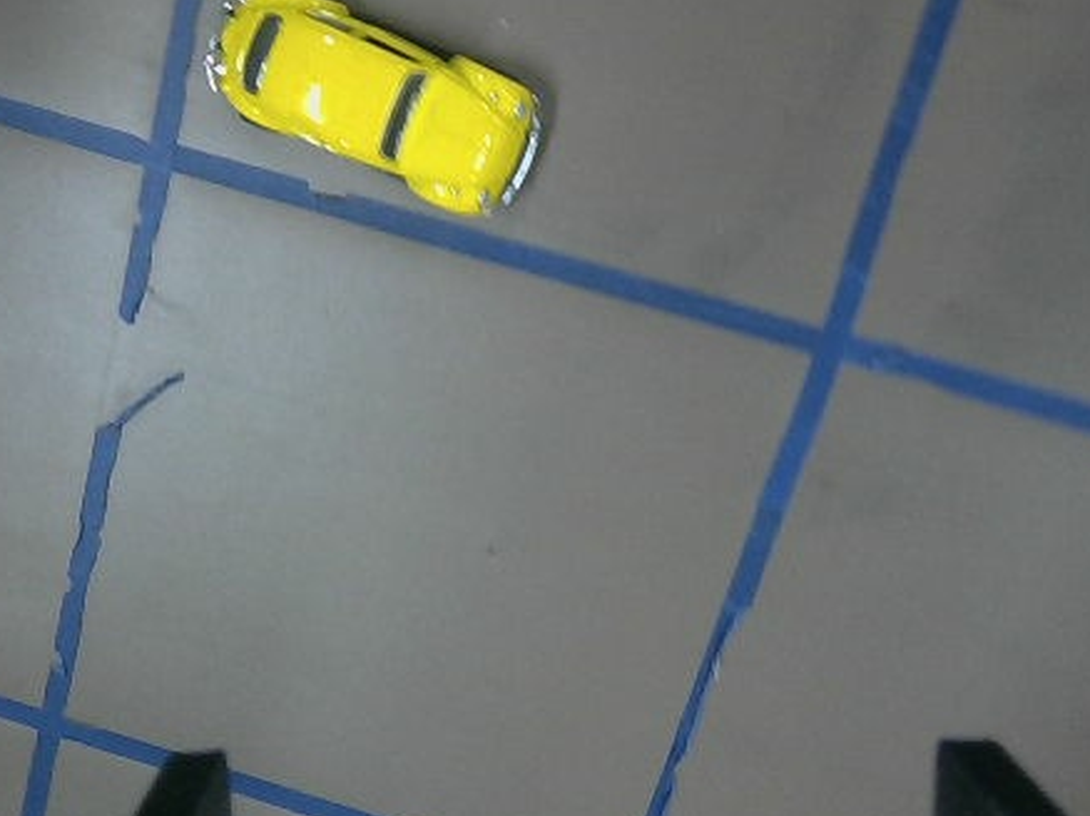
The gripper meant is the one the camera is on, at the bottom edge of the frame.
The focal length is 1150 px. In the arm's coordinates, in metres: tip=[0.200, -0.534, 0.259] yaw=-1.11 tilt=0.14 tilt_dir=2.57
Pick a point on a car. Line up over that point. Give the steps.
Car: at (312, 73)
Going straight down, the gripper lands at: (614, 395)
Offset right in the image: about -0.096 m
Offset up in the image: about 0.112 m
Image right, in the arm's axes = (cos(yaw), sin(yaw)) = (cos(-1.11), sin(-1.11)) = (0.445, -0.896)
Image up, in the arm's axes = (-sin(yaw), cos(yaw)) = (0.896, 0.445)
Move = offset right * image right + offset up * image up = -0.096 * (0.445, -0.896) + 0.112 * (0.896, 0.445) = (0.058, 0.136) m
New position = tip + move = (0.200, -0.534) + (0.058, 0.136) = (0.258, -0.398) m
Length of the move = sqrt(0.058^2 + 0.136^2) = 0.148 m
Lined up already (within 0.02 m)? 0.148 >= 0.02, so no
